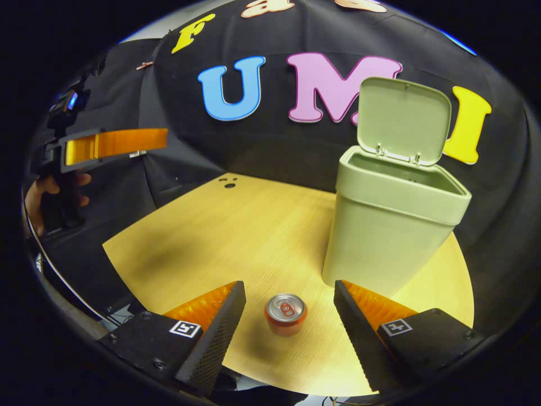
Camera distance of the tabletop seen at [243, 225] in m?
Looks like 0.550 metres.
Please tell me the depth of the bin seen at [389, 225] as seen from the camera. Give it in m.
Maybe 0.203 metres.
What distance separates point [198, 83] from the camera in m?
Point [198, 83] sits about 0.554 metres away.
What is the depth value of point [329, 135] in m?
0.537 metres.
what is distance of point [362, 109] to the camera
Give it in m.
Estimated at 0.291 metres.
